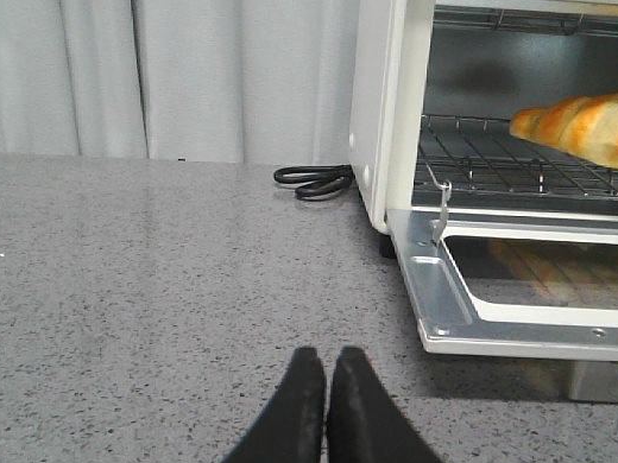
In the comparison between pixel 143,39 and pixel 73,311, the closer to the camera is pixel 73,311.
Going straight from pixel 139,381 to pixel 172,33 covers 43.3 centimetres.
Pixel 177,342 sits 31.4 centimetres from the camera.
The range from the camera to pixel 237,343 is 31.5 centimetres.
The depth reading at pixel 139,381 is 28.1 centimetres.
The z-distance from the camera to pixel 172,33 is 61.0 centimetres.
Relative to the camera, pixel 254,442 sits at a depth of 7.9 centimetres.
